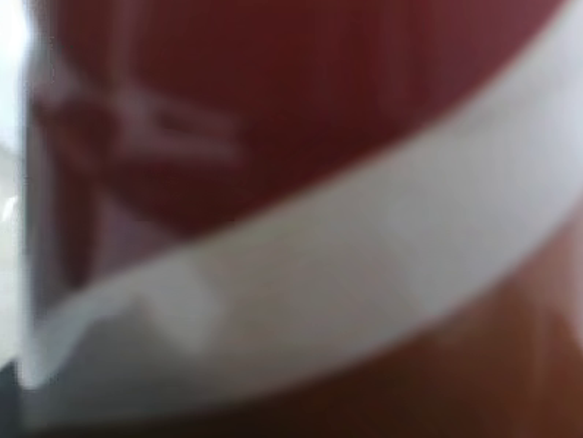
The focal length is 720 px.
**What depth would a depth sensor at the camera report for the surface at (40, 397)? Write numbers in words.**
Three inches.

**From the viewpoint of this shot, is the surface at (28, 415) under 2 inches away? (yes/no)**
No.

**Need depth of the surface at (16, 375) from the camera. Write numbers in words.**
Four inches.

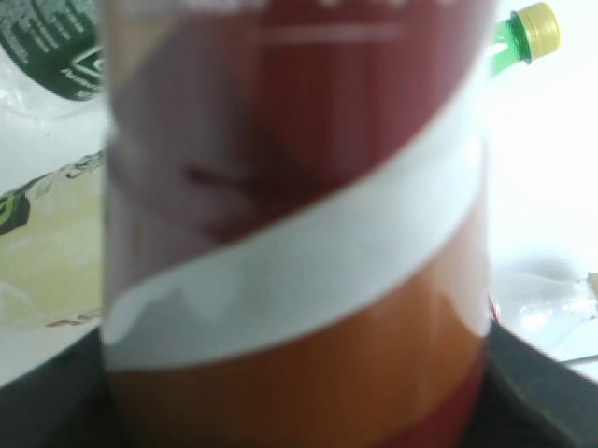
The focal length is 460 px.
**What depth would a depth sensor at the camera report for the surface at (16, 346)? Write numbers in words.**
Six inches.

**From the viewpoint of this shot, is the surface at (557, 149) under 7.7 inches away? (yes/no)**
No.

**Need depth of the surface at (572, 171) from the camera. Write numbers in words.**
Twelve inches.

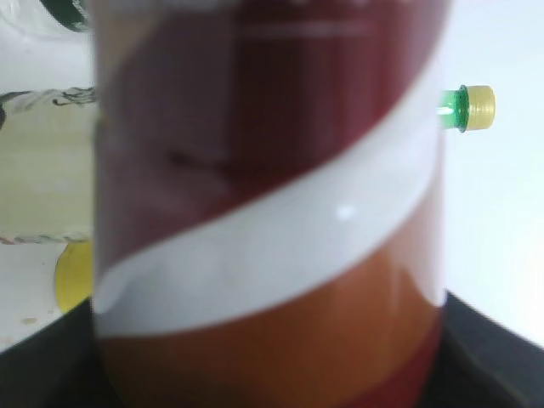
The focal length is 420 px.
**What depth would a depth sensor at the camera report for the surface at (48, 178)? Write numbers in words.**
Four inches.

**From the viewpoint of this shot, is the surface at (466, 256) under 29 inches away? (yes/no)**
Yes.

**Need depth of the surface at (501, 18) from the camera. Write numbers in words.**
Twelve inches.

